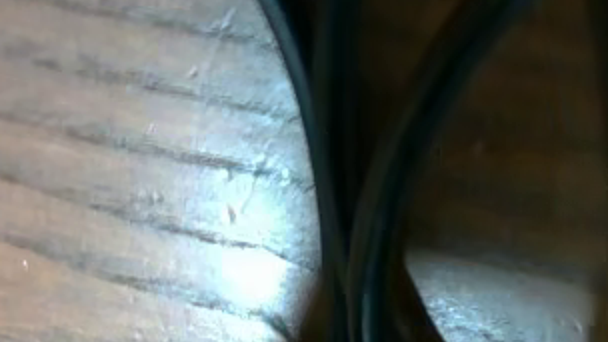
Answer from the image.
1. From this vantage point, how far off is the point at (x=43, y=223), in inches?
The point at (x=43, y=223) appears at a camera distance of 3.9 inches.
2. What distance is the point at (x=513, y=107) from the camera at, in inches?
The camera sees the point at (x=513, y=107) at a depth of 2.9 inches.
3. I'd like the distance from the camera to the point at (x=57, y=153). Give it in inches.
The depth of the point at (x=57, y=153) is 3.7 inches.
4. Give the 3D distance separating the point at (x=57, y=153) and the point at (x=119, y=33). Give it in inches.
Measured in 3D, the distance from the point at (x=57, y=153) to the point at (x=119, y=33) is 0.8 inches.
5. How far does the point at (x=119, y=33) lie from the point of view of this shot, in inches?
Seen from the camera, the point at (x=119, y=33) lies at a depth of 3.3 inches.
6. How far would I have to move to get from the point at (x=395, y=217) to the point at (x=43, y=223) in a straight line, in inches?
The vector from the point at (x=395, y=217) to the point at (x=43, y=223) has a length of 2.0 inches.
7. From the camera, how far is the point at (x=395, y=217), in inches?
From the lens, the point at (x=395, y=217) is about 3.2 inches away.
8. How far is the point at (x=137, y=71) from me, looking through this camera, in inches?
The estimated depth of the point at (x=137, y=71) from the camera is 3.4 inches.
